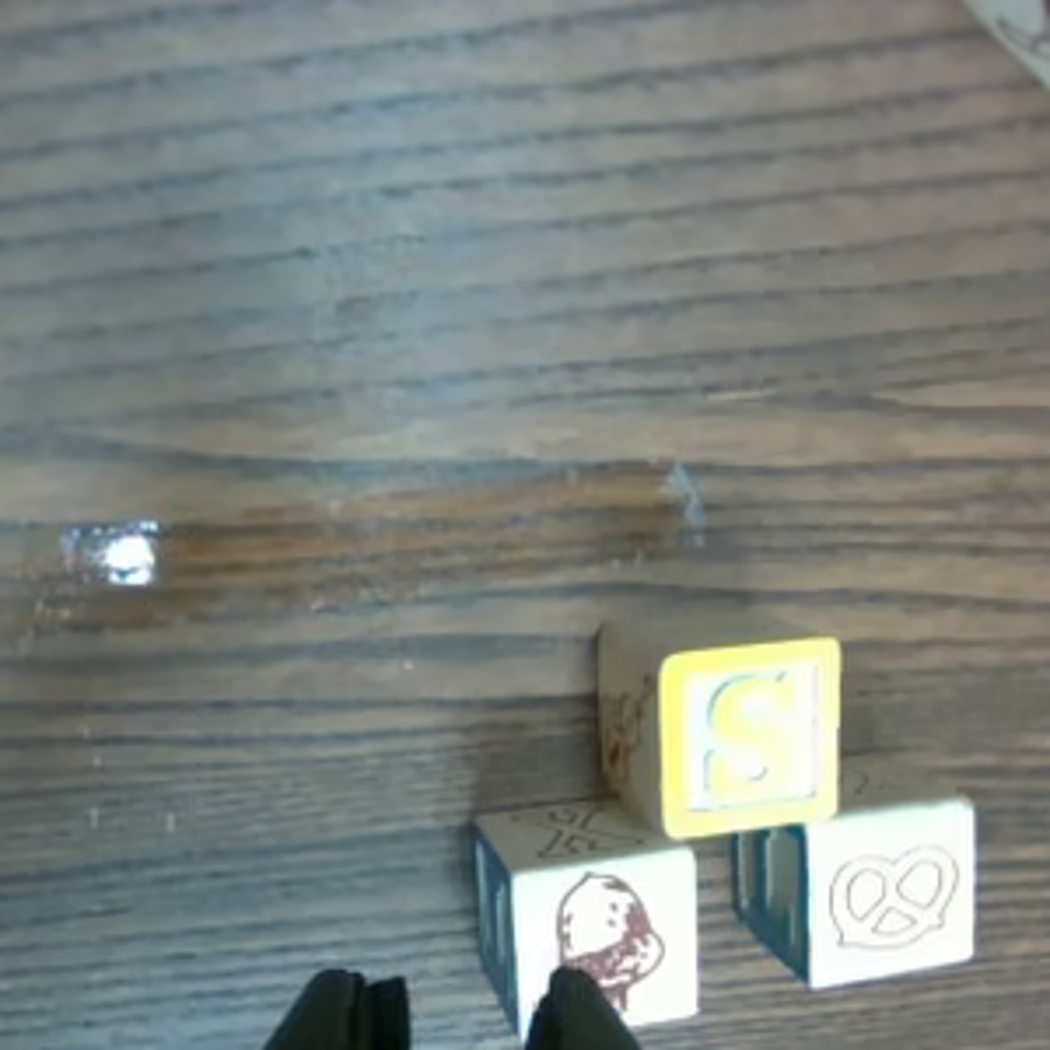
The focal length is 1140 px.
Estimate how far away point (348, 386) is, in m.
0.190
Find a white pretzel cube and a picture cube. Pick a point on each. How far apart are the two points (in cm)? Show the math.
White pretzel cube: at (855, 887), depth ~ 18.6 cm
Picture cube: at (715, 684), depth ~ 17.7 cm
Offset in the image plane ~ 4.2 cm
Depth offset = 18.6 - 17.7 = 0.9 cm
Total distance = sqrt(offset in the image plane**2 + depth offset**2) = sqrt(4.2**2 + 0.9**2) = 4.3 cm
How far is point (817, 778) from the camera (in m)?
0.182
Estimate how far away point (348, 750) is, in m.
0.200
